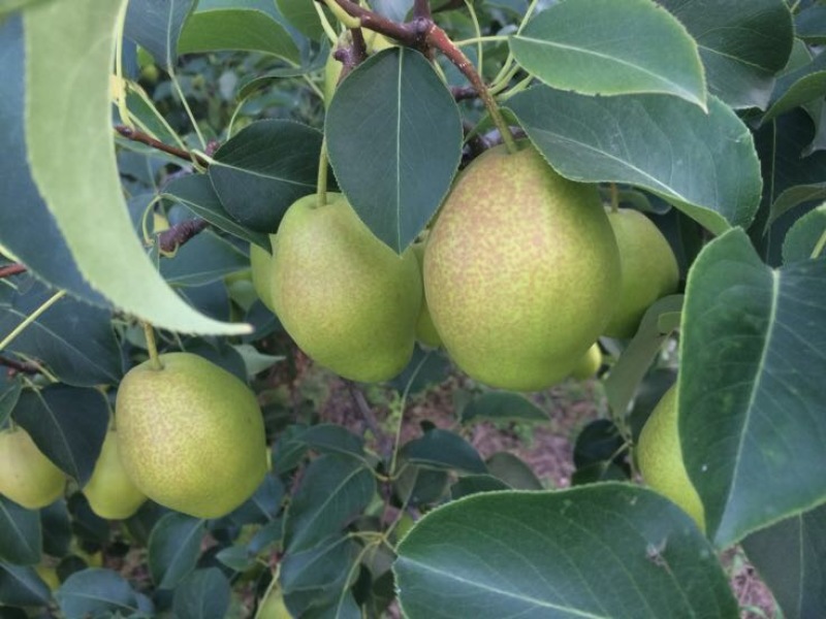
Report the depth value at the ripe pear located at 519,269.
a: 195.6 cm
b: 40.6 cm
c: 89.1 cm
b: 40.6 cm
Of the spot at pixel 535,231 and the spot at pixel 166,373, which one is farther from the camera?
a: the spot at pixel 535,231
b: the spot at pixel 166,373
b: the spot at pixel 166,373
If I'm looking through this camera, how far away is the green leaf located at 650,150?
a: 80.0 cm
b: 42.3 cm
b: 42.3 cm
